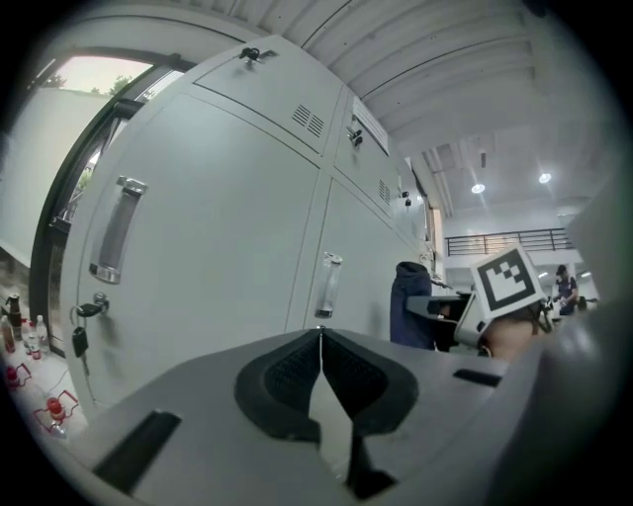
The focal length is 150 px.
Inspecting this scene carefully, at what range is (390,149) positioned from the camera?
0.505 m

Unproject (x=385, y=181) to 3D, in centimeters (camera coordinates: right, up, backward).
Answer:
(21.4, 23.5, -42.9)

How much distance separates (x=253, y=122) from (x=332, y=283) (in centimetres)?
29.2

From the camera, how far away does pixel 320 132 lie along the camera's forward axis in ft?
0.850

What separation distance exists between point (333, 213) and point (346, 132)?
249mm

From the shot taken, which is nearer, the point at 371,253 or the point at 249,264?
the point at 249,264

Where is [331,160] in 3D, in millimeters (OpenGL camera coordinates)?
(27, 190, -272)

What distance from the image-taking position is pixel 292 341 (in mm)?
85

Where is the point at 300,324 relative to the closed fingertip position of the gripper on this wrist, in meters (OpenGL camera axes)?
(-0.035, -0.052, -0.099)

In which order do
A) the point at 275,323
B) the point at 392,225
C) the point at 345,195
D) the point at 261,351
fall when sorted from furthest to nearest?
the point at 392,225, the point at 345,195, the point at 275,323, the point at 261,351

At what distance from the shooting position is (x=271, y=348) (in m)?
0.073

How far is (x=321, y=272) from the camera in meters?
0.241

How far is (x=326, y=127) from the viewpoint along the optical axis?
0.271 m

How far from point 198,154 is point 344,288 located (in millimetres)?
302

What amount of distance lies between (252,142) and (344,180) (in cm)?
19.1

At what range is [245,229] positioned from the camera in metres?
0.168

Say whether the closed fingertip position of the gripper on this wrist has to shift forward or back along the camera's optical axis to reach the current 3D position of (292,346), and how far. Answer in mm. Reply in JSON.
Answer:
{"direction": "back", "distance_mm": 32}

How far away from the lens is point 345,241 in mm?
283

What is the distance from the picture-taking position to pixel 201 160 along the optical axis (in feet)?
0.433

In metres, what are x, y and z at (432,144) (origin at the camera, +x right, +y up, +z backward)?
(1.132, 1.089, -1.064)

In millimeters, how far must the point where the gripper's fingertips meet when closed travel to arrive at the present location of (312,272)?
122

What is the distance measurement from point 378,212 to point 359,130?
0.714 ft

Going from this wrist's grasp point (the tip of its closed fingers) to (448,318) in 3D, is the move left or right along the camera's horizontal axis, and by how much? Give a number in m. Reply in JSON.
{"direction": "right", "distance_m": 0.159}

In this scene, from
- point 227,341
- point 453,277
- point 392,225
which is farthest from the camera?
point 453,277

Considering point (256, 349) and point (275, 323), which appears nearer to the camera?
point (256, 349)

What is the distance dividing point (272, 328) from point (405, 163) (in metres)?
0.866

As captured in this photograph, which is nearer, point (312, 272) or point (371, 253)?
point (312, 272)
